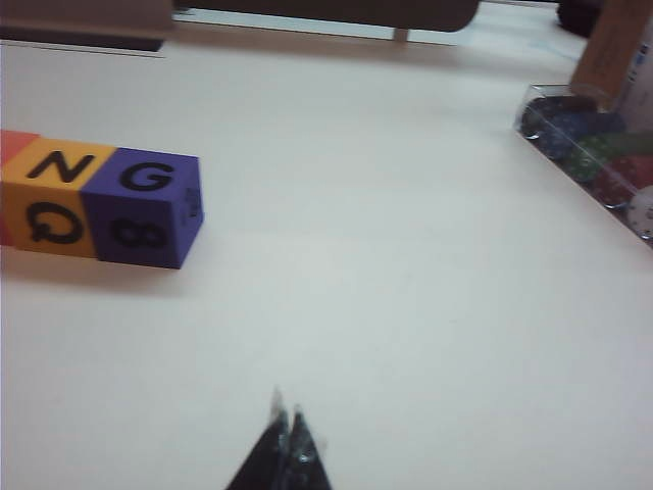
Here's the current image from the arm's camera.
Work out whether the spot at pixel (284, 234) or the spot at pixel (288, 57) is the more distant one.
spot at pixel (288, 57)

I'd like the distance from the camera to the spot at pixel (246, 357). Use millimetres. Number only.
245

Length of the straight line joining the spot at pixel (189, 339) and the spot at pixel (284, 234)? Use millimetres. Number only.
105

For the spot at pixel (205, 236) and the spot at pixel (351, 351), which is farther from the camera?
spot at pixel (205, 236)

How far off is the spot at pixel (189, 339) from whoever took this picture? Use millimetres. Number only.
251

